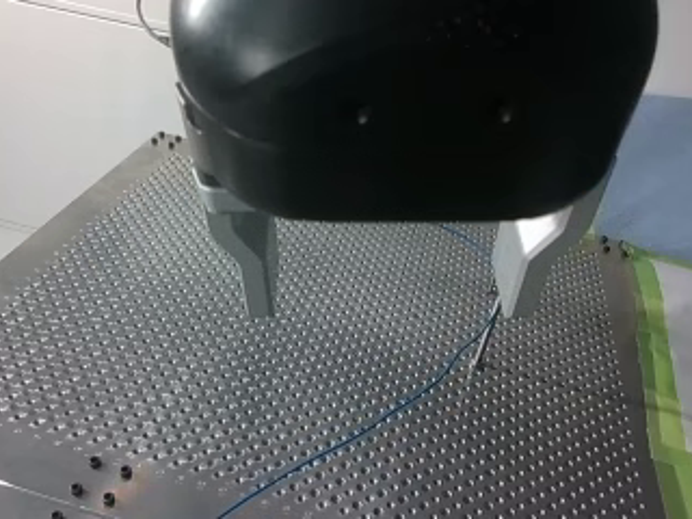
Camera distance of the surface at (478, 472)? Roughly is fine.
~65 centimetres
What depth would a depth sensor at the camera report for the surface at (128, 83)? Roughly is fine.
~163 centimetres
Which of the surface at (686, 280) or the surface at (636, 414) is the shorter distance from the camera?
The surface at (636, 414)
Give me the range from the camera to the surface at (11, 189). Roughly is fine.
~188 centimetres
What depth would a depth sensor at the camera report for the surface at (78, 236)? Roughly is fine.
~88 centimetres
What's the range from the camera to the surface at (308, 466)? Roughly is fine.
~63 centimetres
